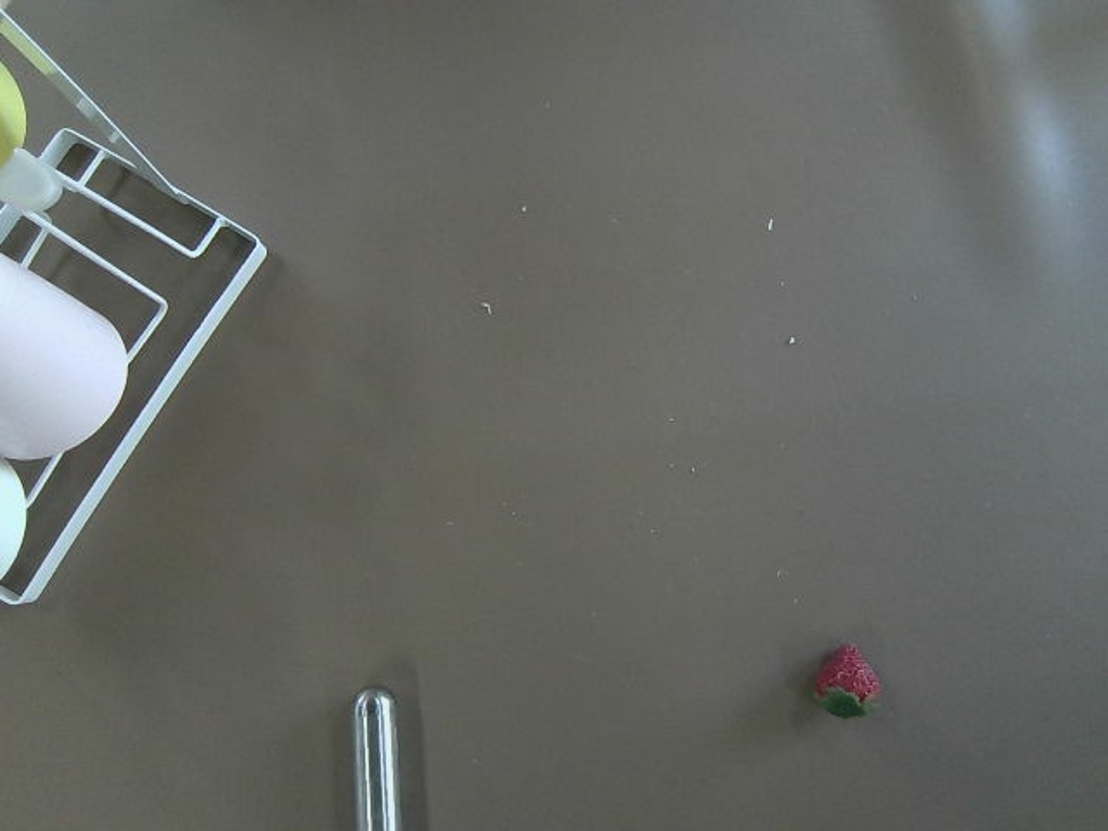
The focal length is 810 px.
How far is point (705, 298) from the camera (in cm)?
46.9
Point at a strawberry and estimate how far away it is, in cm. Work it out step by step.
Location: (849, 684)
Endpoints: (825, 708), (868, 665)
Apparent size = √((868 - 825)² + (708 - 665)²) = 61 px
True size ≈ 3.2 cm
Depth = focal length × true size / apparent size = 810 × 3.2 / 61 = 42.5 cm
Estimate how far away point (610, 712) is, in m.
0.429
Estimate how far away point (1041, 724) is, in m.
0.444
